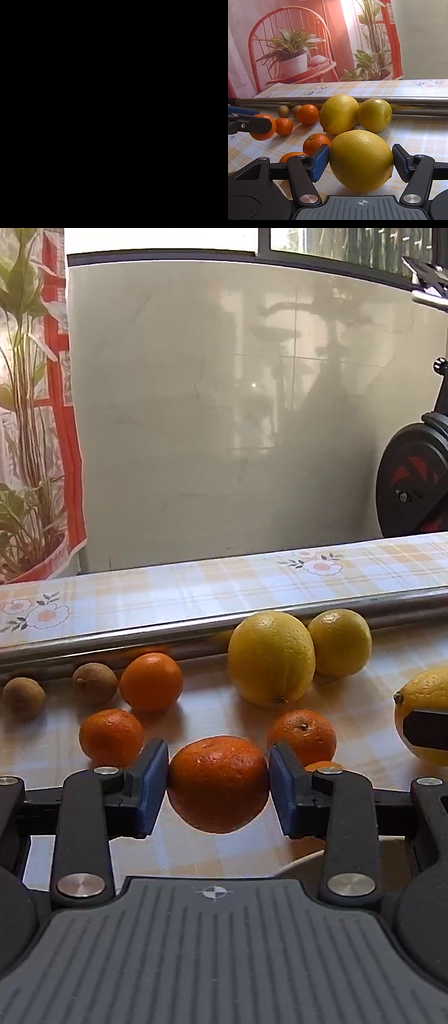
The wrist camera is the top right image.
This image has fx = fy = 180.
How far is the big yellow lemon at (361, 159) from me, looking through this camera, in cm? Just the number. 11.6
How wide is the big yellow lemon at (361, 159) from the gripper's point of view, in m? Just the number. 0.047
